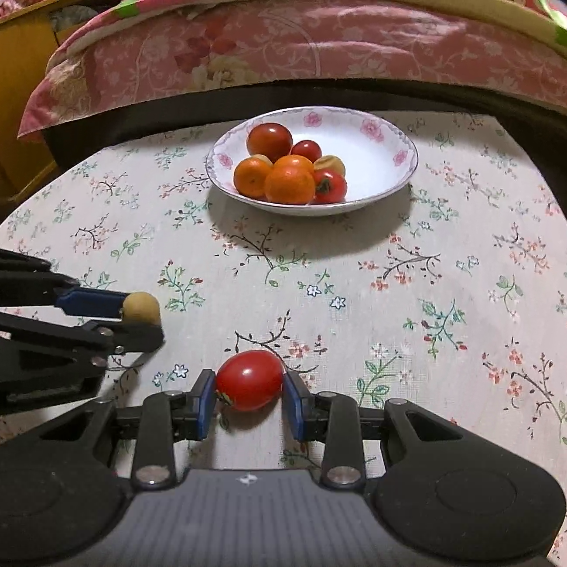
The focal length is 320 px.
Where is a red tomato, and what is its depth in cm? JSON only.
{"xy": [250, 380], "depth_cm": 13.3}
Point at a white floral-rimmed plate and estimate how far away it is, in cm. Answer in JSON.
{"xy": [389, 131], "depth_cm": 25.6}
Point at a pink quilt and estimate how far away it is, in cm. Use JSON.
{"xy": [288, 48], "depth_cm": 27.3}
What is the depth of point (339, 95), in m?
0.30
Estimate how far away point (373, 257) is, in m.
0.21
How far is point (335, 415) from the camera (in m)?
0.08
